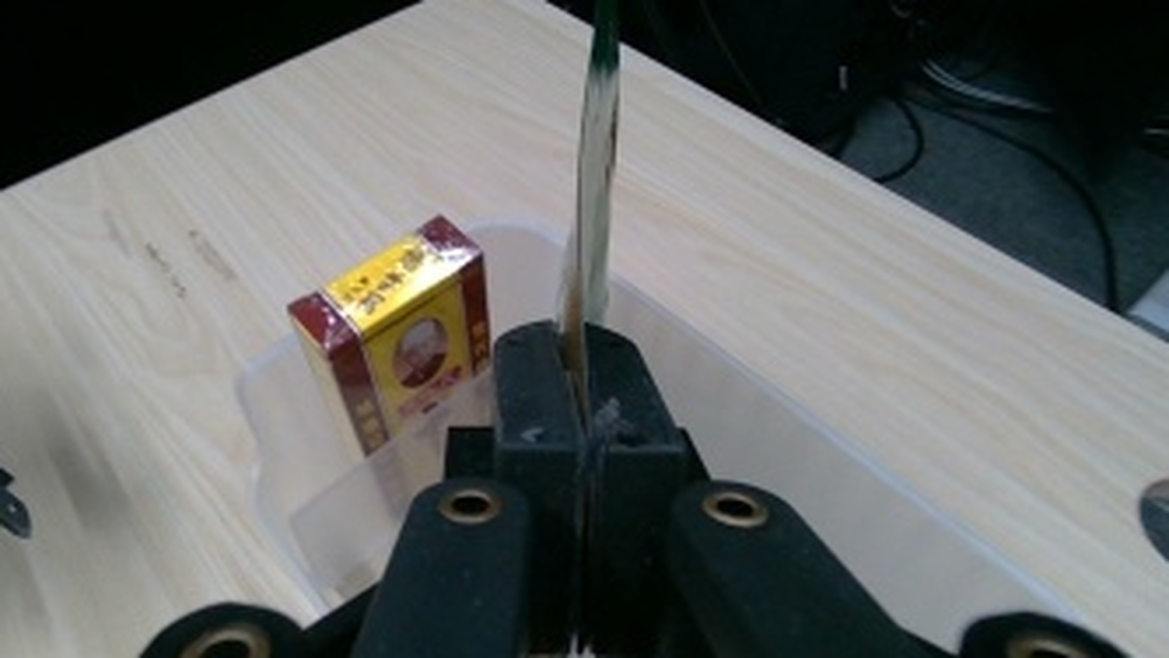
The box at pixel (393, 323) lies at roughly 22.8 cm from the camera.
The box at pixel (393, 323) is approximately 6.1 cm in width.
